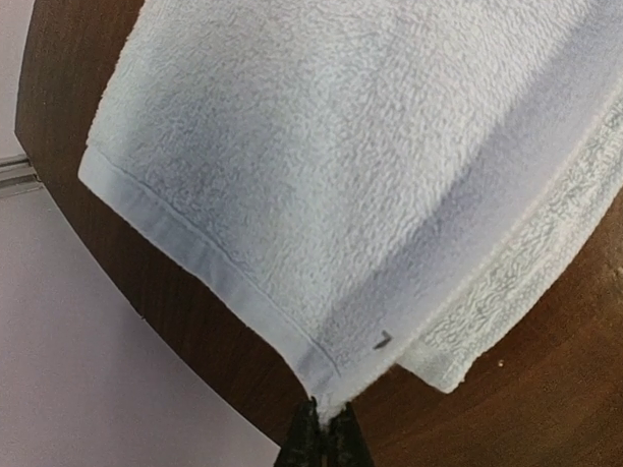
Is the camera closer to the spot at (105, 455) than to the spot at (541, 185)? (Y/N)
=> N
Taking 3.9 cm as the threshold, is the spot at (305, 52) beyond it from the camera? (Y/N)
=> Y
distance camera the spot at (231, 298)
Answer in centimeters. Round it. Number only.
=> 14
